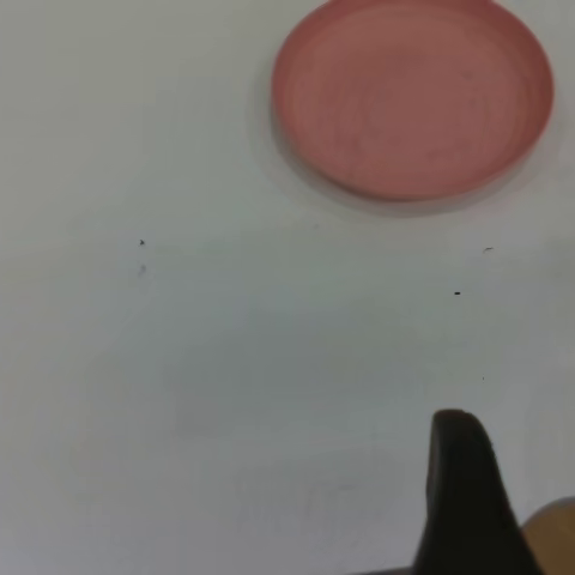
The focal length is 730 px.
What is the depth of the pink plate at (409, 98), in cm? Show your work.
Real span ≈ 19.7 cm
Edge pixels: (273, 100), (552, 100)
Apparent span = 552 − 273 = 279 px
Depth = focal length × real span ÷ apparent span = 730 × 19.7 ÷ 279 = 51.5 cm
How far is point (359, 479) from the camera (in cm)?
41.9
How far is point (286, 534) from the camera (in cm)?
40.8
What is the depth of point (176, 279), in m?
0.479
